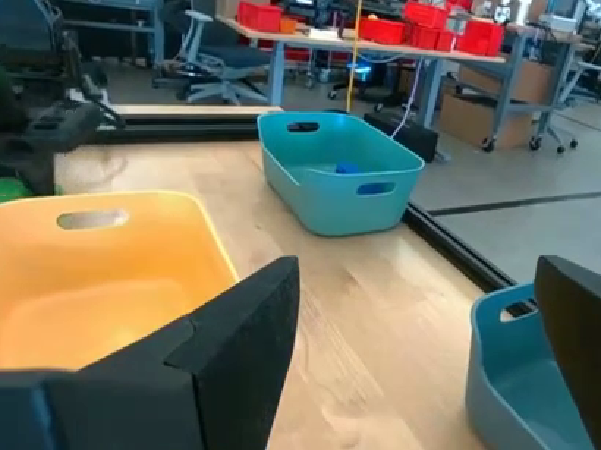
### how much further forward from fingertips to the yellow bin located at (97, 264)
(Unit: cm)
20.5 centimetres

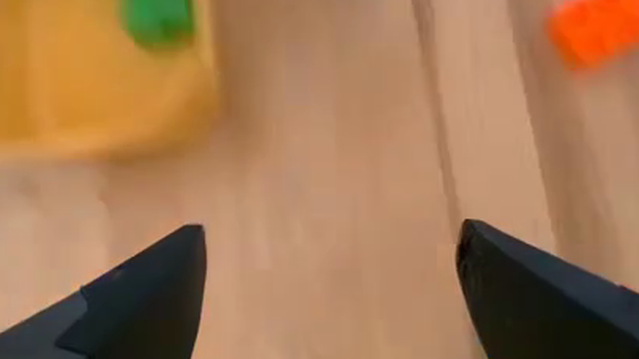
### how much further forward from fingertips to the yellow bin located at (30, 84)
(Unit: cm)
20.6 centimetres

